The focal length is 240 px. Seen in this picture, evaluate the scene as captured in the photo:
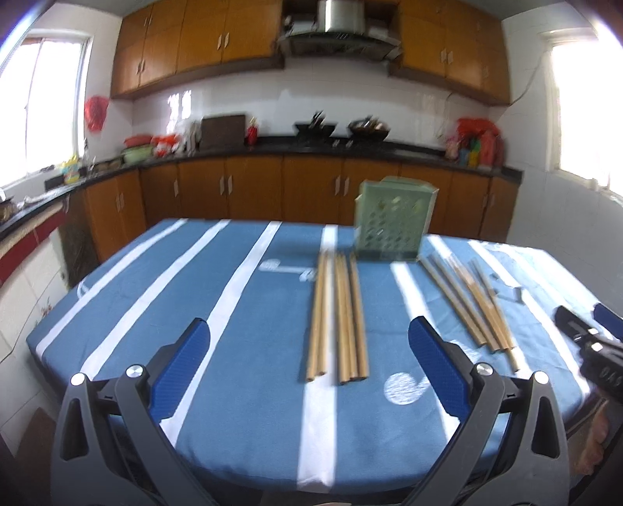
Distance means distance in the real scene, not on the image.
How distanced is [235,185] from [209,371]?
1.424m

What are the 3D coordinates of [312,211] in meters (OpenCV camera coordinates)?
(0.013, -0.276, 1.523)

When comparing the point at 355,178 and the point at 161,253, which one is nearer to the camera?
the point at 161,253

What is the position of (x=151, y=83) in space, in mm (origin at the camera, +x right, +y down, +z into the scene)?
(-1305, -1402, 1245)

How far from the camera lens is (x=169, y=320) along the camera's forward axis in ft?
0.818

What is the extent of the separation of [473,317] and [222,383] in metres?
0.313

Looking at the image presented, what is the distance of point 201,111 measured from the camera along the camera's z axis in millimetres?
1688

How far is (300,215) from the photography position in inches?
60.52

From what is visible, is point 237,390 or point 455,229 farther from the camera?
point 455,229

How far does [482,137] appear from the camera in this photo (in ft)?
4.584

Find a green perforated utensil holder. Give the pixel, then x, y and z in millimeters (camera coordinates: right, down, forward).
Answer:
(393,223), at (137, -51, 380)

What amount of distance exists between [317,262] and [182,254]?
24.9cm

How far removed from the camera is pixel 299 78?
157.1cm

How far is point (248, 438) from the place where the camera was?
0.460 ft

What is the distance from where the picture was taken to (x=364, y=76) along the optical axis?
5.042ft

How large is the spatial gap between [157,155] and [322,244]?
1.976 metres

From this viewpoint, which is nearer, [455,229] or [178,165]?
[178,165]

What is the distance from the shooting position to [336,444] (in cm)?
14.0
